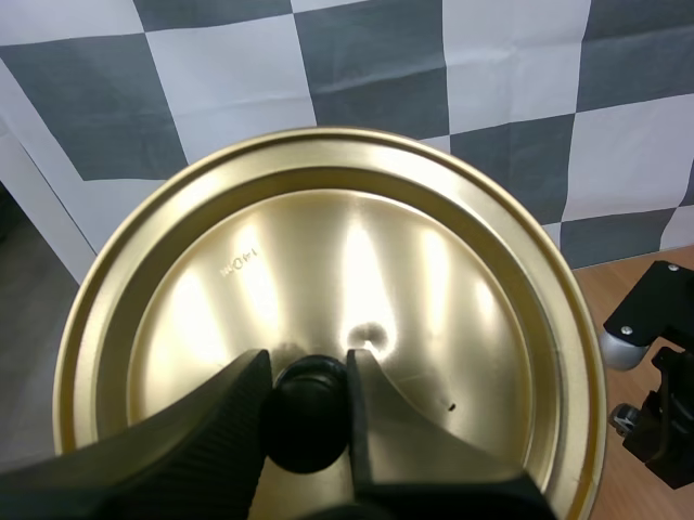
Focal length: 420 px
- Point to a round golden lid. Don't guess: give "not visible" if it isn't shown.
- (x=455, y=282)
- Tell me the distance from the viewpoint to the surface at (x=585, y=384).
- 5.3 inches
- need distance the surface at (x=81, y=252) to the surface at (x=14, y=323)
- 63.1 inches
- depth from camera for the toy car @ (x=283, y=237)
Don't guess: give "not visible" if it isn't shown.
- not visible
